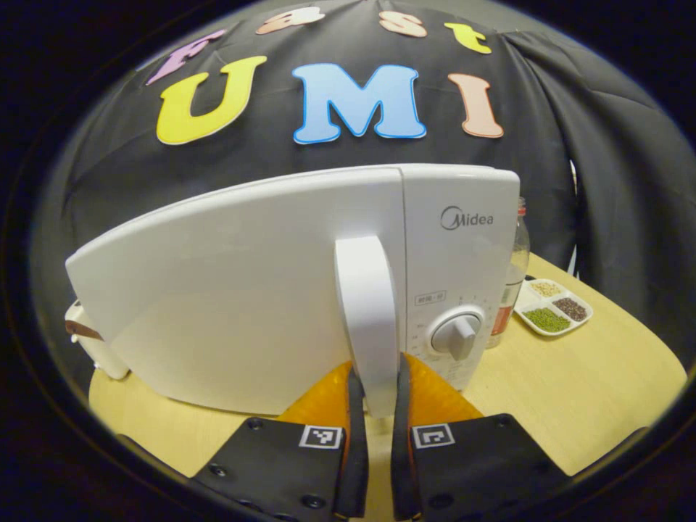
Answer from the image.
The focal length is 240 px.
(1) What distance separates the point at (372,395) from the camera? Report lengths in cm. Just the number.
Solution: 11.5
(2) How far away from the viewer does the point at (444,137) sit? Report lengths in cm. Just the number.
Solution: 54.3
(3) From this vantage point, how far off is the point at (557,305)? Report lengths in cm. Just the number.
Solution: 27.6
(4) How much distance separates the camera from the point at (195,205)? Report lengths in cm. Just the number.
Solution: 10.1
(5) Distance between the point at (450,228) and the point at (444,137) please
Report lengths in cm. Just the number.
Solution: 62.4
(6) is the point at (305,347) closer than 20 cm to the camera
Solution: yes
